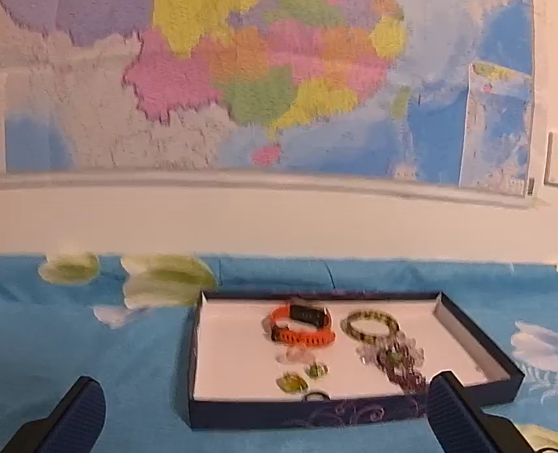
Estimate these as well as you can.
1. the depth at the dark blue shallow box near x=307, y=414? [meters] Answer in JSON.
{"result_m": 0.273}
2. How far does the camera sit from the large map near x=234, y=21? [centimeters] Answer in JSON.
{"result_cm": 44.7}
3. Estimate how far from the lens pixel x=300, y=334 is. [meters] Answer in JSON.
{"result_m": 0.385}
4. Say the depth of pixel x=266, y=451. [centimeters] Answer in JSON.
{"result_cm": 25.2}
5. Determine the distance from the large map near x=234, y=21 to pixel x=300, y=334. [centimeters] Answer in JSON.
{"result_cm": 37.2}
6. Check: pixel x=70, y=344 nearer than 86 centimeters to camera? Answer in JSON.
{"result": true}
